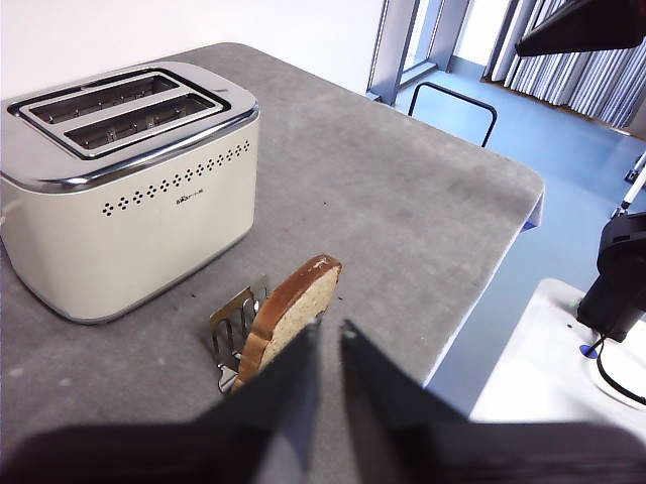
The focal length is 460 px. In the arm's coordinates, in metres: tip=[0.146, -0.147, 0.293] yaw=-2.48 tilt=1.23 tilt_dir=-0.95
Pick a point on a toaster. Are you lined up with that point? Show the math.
Toaster: pixel (132, 193)
Going straight down, the gripper lands: below the picture
Offset right in the picture ≈ -0.148 m
Offset up in the picture ≈ 0.233 m
Picture right, in the arm's axes = (cos(yaw), sin(yaw)) = (cos(-2.48), sin(-2.48)) = (-0.789, -0.614)
Picture up, in the arm's axes = (-sin(yaw), cos(yaw)) = (0.614, -0.789)
Move = offset right × picture right + offset up × picture up = -0.148 × (-0.789, -0.614) + 0.233 × (0.614, -0.789) = (0.260, -0.093) m
Target = tip + move = (0.146, -0.147) + (0.260, -0.093) = (0.406, -0.240) m
Distance to move = √(0.260² + (-0.093)²) = 0.276 m
Lined up (within 0.02 m)? 0.276 ≥ 0.02, so no
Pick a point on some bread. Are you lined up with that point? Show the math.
Bread: pixel (295, 308)
Going straight down, the gripper lands: below the picture
Offset right in the picture ≈ -0.007 m
Offset up in the picture ≈ 0.140 m
Picture right, in the arm's axes = (cos(yaw), sin(yaw)) = (cos(-2.48), sin(-2.48)) = (-0.789, -0.614)
Picture up, in the arm's axes = (-sin(yaw), cos(yaw)) = (0.614, -0.789)
Move = offset right × picture right + offset up × picture up = -0.007 × (-0.789, -0.614) + 0.140 × (0.614, -0.789) = (0.091, -0.106) m
Target = tip + move = (0.146, -0.147) + (0.091, -0.106) = (0.237, -0.253) m
Distance to move = √(0.091² + (-0.106)²) = 0.140 m
Lined up (within 0.02 m)? 0.140 ≥ 0.02, so no
